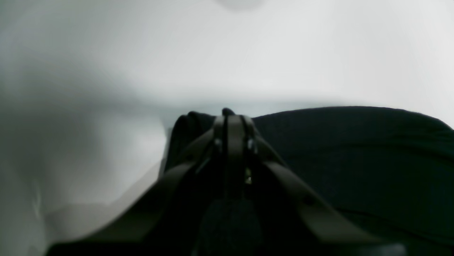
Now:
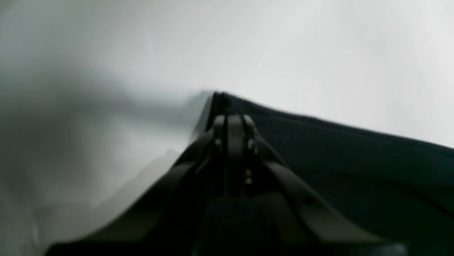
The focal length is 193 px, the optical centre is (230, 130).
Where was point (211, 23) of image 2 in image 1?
[192, 54]
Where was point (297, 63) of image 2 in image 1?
[283, 93]
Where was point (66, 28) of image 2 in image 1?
[44, 65]
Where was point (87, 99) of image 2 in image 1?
[62, 137]
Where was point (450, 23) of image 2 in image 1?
[450, 43]
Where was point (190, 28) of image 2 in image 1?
[171, 60]
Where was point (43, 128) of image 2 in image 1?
[17, 169]
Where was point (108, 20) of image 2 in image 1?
[87, 56]
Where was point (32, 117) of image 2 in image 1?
[7, 157]
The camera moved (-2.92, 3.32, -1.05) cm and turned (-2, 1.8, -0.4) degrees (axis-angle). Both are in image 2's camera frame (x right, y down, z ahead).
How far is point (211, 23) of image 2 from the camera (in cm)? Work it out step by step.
Same point in image 1: (192, 54)
Lens distortion: small
Without the rotation = (192, 54) rotated by (2, -1.8, 0.4) degrees = (186, 45)
Parallax in x = 186 − 211 = -25 px
Pixels from centre = 186 − 230 = -44 px
Depth = (focal length × move right − pixels from centre × move ahead) ÷ parallax = (193 × (-2.92) − (-44) × (-1.05)) ÷ (-25) = (-563.56 − 46.2) ÷ (-25) = -609.76 ÷ (-25) = 24.4 cm
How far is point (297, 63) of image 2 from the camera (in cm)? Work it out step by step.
Same point in image 1: (283, 93)
Lens distortion: small
Without the rotation = (283, 93) rotated by (2, -1.8, 0.4) degrees = (277, 87)
Parallax in y = 87 − 63 = 24 px
Pixels from centre = 87 − 130 = -43 px
Depth = (focal length × move down − pixels from centre × move ahead) ÷ parallax = (193 × 3.32 − (-43) × (-1.05)) ÷ 24 = (640.76 − 45.15) ÷ 24 = 595.61 ÷ 24 = 24.8 cm
